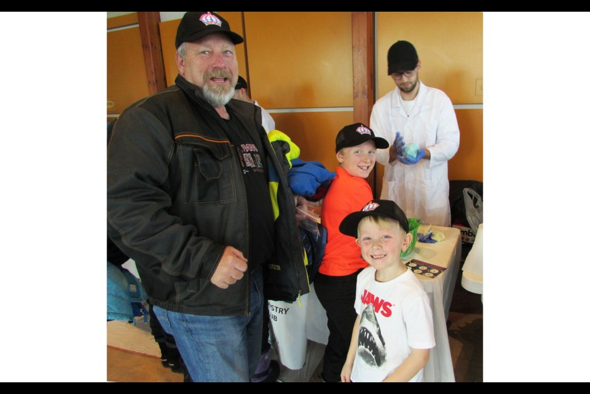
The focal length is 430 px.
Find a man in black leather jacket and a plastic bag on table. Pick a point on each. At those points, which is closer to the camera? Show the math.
Man in black leather jacket: at (206, 206), depth ~ 138.6 cm
Plastic bag on table: at (473, 209), depth ~ 266.7 cm
Depths: 138.6 < 266.7
Closer to the camera: man in black leather jacket
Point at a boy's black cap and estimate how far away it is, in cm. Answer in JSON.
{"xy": [374, 211], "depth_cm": 147.0}
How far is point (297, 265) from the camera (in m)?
1.651
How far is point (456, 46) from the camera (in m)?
2.852
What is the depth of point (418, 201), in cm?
274.9
